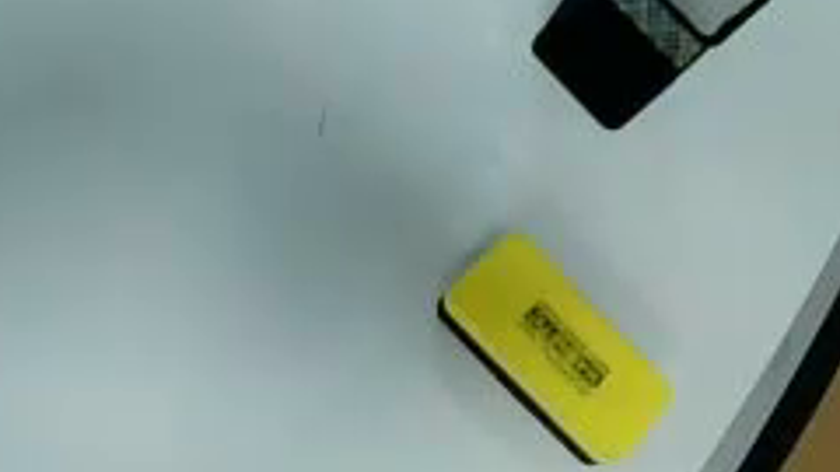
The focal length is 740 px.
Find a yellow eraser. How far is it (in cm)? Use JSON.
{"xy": [519, 309], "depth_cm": 32.4}
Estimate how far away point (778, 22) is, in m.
0.512
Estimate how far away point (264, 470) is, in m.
0.284
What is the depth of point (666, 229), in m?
0.403
